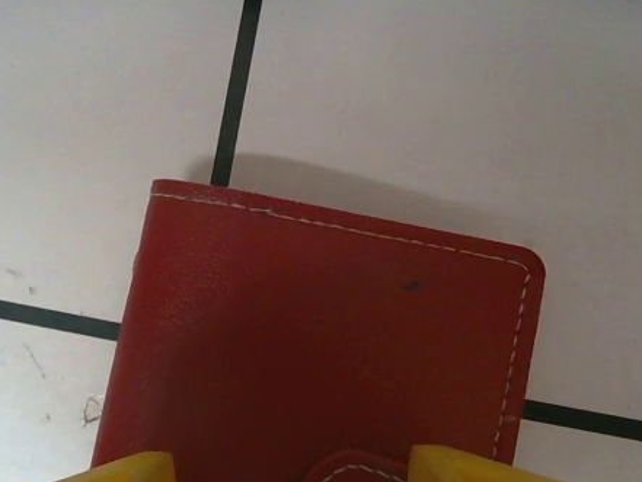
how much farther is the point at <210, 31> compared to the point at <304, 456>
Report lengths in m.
0.029
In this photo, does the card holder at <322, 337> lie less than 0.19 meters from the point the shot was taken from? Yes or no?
yes
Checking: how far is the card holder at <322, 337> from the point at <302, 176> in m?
0.037
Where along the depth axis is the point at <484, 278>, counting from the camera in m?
0.103
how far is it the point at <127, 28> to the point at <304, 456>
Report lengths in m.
0.097
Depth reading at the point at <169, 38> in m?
0.124
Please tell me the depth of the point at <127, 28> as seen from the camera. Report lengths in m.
0.125
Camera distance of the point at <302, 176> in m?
0.121
